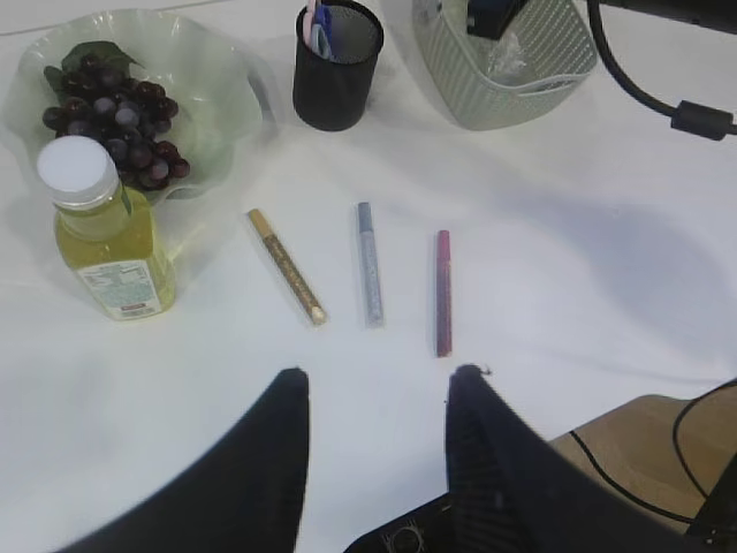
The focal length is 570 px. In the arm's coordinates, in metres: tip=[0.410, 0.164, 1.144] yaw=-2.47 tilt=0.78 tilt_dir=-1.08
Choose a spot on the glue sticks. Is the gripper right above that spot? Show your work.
Glue sticks: at (369, 278)
Going straight down, the gripper lands at: (286, 474)
Error right in the image ≈ 0.067 m
Error up in the image ≈ 0.176 m
Image right, in the arm's axes = (cos(yaw), sin(yaw)) = (cos(-2.47), sin(-2.47)) = (-0.783, -0.622)
Image up, in the arm's axes = (-sin(yaw), cos(yaw)) = (0.622, -0.783)
Move = error right × image right + error up × image up = 0.067 × (-0.783, -0.622) + 0.176 × (0.622, -0.783) = (0.057, -0.179) m
Goal = tip + move = (0.410, 0.164) + (0.057, -0.179) = (0.467, -0.015) m
Distance to move = √(0.057² + (-0.179)²) = 0.188 m
Lined up (within 0.02 m)? 0.188 ≥ 0.02, so no
